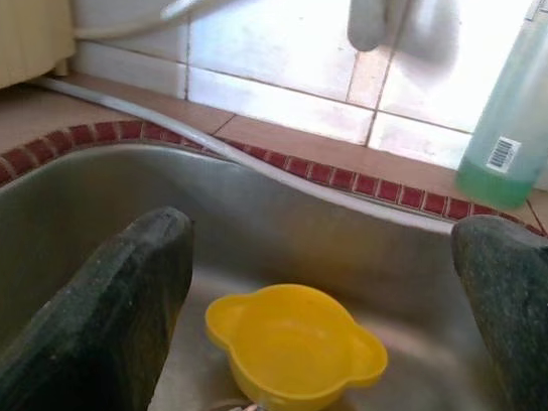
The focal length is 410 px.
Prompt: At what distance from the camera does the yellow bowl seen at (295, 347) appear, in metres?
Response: About 0.328 m

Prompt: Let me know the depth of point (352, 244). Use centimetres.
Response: About 33.9 cm

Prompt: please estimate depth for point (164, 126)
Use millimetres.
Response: About 358 mm

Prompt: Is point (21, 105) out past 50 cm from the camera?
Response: No

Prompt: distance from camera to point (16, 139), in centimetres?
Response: About 30.4 cm

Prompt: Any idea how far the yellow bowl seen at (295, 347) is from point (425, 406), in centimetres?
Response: About 12.1 cm

